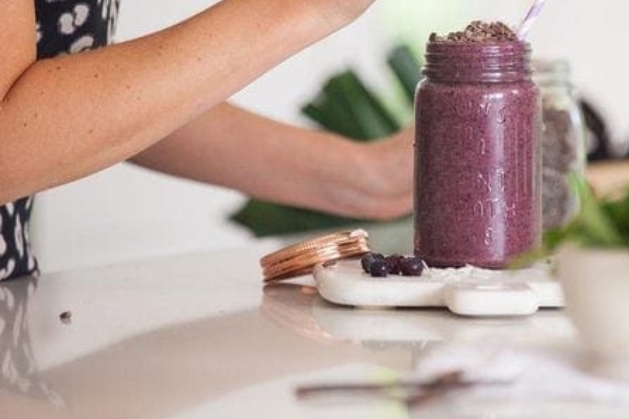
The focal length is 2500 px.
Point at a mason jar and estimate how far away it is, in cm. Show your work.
Location: (476, 153)
Opposite edges: (476, 266), (479, 44)
Apparent size = √((479 - 476)² + (266 - 44)²) = 222 px
Real size ≈ 13.0 cm
Distance = focal length · real size / apparent size = 2500 · 13.0 / 222 = 146.4 cm
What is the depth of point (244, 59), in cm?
141.6
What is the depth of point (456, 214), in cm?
146.1
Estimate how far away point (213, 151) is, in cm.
180.0
